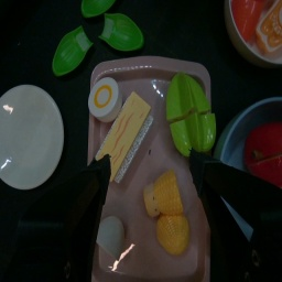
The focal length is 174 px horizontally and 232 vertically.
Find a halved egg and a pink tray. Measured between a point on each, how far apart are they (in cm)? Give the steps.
Halved egg: pixel (105, 97), depth: about 21.1 cm
Pink tray: pixel (141, 72), depth: about 23.0 cm
Difference across the image: about 5.3 cm
Depth difference = 23.0 - 21.1 = 1.9 cm
Straight-line distance = sqrt(difference across the image^2 + depth difference^2) = sqrt(5.3^2 + 1.9^2) = 5.6 cm
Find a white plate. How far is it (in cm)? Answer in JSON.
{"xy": [29, 134], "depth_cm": 24.1}
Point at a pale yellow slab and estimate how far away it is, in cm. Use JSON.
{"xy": [125, 134], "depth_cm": 21.1}
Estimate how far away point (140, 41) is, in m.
0.235
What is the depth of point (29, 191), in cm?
23.8
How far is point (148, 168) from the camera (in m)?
0.228
